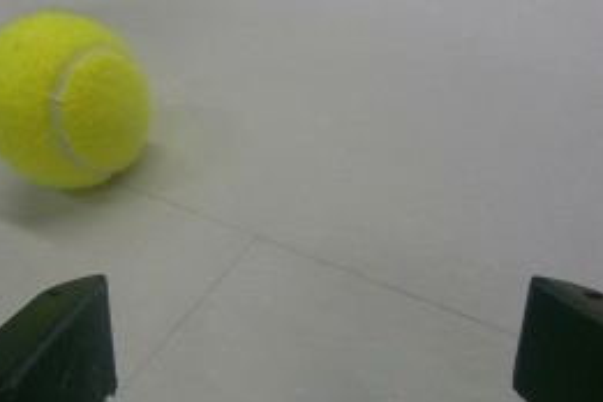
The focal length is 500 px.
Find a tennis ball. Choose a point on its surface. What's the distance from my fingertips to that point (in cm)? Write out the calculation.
Where the fingertips would meet: at (306, 306), depth ≈ 11.2 cm
Tennis ball: at (61, 105), depth ≈ 17.5 cm
Forward = object depth - fingertip depth = 17.5 - 11.2 = 6.3 cm
Right of the fingertips ≈ -8.1 cm
Down from the fingertips ≈ -6.7 cm
Total distance = √(forward² + right² + down²) = √(6.3² + (-8.1)² + (-6.7)²) = 12.3 cm
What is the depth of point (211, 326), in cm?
16.2
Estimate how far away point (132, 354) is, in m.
0.16
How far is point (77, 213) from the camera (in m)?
0.21
